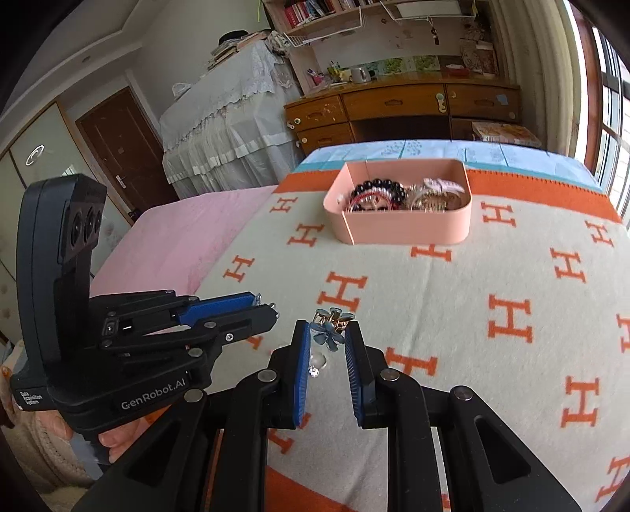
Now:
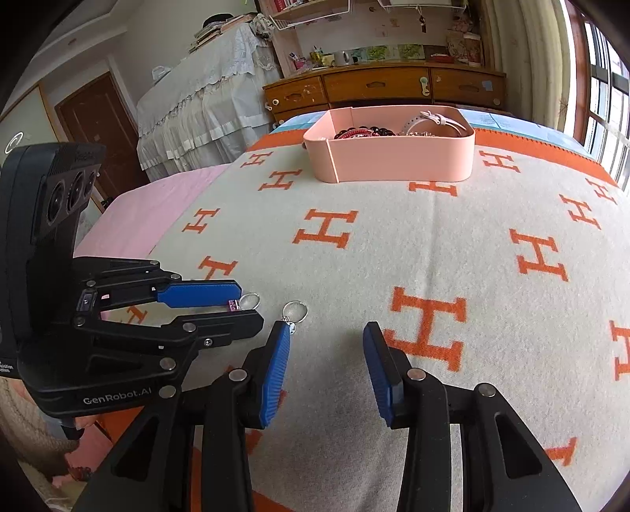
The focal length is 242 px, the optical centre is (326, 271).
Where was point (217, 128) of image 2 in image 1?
[242, 146]
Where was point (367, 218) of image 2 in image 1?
[374, 284]
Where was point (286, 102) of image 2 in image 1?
[307, 121]
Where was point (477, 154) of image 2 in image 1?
[477, 208]
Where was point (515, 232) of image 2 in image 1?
[493, 298]
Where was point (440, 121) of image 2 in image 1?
[441, 190]
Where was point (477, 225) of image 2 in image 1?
[461, 292]
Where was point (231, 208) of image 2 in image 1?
[265, 260]
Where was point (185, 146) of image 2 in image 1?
[211, 162]
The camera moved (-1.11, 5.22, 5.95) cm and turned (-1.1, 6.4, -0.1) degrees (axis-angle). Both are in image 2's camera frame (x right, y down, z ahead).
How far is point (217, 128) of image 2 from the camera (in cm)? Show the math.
Match in image 1: (242, 146)
Lens distortion: too large to triangulate
Estimated depth ~ 115.2 cm
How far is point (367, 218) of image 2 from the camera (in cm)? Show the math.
Match in image 1: (374, 284)
Lens distortion: small
With the camera's turn undone = (374, 284) rotated by (1.1, -6.4, 0.1) degrees = (346, 279)
Shift in y = 279 - 218 = 61 px
Pixels from centre = 279 - 271 = 8 px
Depth = (focal length * move down - pixels from centre * move ahead) / shift = (242 * 5.22 - 8 * 5.95) / 61 = (1263.24 - 47.6) / 61 = 1215.64 / 61 = 19.9 cm
